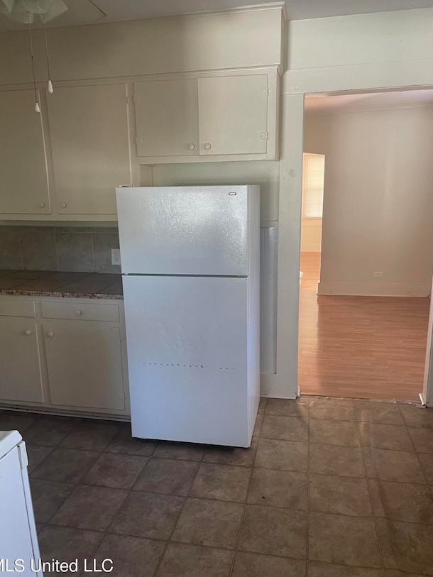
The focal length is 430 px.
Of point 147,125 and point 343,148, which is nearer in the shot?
point 147,125

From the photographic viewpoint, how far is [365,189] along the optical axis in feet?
18.2

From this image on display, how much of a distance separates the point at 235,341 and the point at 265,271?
727 mm

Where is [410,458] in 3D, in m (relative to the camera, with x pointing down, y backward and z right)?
(0.90, -2.31, 1.03)

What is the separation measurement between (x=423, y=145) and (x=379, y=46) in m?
3.25

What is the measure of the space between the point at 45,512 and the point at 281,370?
1619 millimetres

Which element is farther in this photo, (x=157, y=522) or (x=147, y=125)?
(x=147, y=125)

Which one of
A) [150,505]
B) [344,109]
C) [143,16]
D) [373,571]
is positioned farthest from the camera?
[344,109]

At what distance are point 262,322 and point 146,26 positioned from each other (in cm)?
189

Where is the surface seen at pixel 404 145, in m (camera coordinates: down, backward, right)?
(-1.74, -5.32, 2.29)

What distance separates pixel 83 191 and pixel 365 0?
188 cm

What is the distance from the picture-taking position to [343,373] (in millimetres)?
3368

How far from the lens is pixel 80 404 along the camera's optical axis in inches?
107

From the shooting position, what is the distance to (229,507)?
200cm

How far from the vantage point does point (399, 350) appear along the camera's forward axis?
3.83 metres

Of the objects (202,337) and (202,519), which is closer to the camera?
(202,519)

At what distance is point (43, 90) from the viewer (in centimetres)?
263

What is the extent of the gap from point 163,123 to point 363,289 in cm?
403

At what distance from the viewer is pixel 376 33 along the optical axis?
2.46 meters

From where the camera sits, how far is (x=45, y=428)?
2703 mm

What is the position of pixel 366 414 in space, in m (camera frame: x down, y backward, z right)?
(0.80, -2.75, 0.95)

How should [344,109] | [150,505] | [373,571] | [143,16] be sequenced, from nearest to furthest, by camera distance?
[373,571], [150,505], [143,16], [344,109]

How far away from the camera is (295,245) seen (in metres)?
2.75
